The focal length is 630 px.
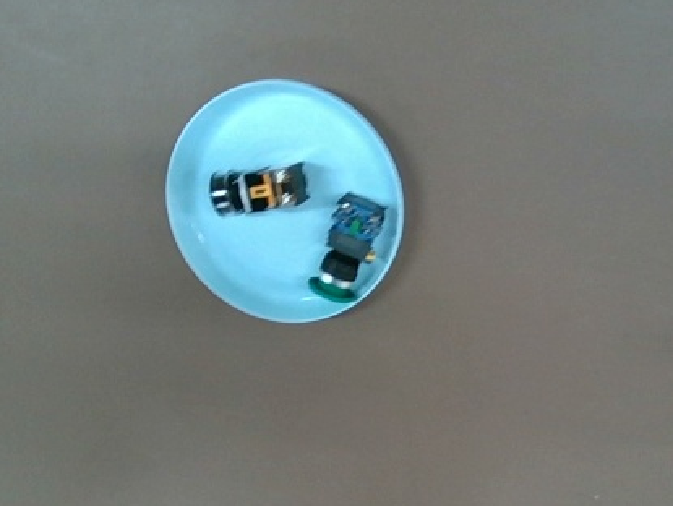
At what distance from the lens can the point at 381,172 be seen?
473 mm

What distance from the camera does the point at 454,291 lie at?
1.605ft

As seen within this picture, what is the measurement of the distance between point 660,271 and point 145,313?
1.388 ft

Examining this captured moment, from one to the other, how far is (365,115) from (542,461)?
0.319 m

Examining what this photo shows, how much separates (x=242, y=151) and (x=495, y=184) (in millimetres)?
193

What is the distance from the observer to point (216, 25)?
0.479 meters

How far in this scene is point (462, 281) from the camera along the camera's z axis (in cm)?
48.5

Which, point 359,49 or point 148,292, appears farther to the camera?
point 148,292

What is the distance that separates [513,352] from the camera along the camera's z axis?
49.1cm

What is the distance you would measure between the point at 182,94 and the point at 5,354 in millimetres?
309

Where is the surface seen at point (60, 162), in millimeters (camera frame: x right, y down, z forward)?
(-224, -72, 538)

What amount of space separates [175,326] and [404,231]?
22.0cm

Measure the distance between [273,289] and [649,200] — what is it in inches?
11.60

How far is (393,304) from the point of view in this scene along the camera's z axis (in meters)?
0.504

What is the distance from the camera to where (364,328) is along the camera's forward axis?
0.515 metres

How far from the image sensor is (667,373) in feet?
1.530

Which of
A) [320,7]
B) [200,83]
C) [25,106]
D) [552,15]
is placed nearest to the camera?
[552,15]

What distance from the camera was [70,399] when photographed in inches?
23.74

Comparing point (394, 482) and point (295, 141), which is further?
point (394, 482)

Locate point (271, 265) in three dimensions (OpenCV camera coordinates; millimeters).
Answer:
(-52, 11, 516)

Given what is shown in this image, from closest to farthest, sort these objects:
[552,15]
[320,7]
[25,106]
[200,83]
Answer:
[552,15] → [320,7] → [200,83] → [25,106]

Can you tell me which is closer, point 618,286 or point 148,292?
point 618,286

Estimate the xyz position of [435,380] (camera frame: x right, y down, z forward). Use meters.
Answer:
(0.083, 0.106, 0.513)
